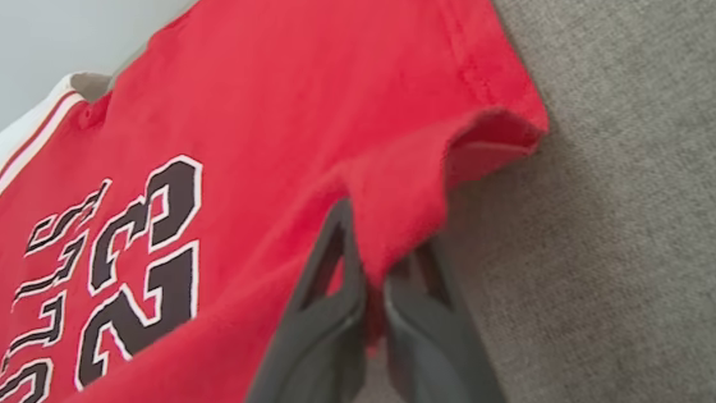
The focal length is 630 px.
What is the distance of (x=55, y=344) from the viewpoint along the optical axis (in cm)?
28.2

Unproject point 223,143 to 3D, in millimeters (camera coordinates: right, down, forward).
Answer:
(-54, -24, 262)

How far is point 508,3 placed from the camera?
19.2cm

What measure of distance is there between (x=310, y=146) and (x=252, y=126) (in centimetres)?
4.3

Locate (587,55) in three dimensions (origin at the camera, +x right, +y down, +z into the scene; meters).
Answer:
(0.062, -0.040, 0.166)

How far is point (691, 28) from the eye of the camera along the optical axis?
149 millimetres

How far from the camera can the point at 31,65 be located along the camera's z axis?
645 millimetres

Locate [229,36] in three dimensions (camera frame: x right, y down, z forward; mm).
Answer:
(-61, -80, 307)

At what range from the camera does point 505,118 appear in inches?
6.02

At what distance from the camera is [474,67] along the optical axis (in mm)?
185

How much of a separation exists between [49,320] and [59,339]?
0.066 feet

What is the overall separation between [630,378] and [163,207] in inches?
7.89

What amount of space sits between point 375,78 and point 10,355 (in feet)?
0.757

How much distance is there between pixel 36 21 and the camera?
60.6 centimetres

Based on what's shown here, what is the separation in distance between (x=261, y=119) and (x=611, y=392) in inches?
6.56

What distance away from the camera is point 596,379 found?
0.136 m

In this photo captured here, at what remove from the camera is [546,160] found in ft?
0.532

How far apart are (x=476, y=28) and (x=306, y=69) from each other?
0.076 m
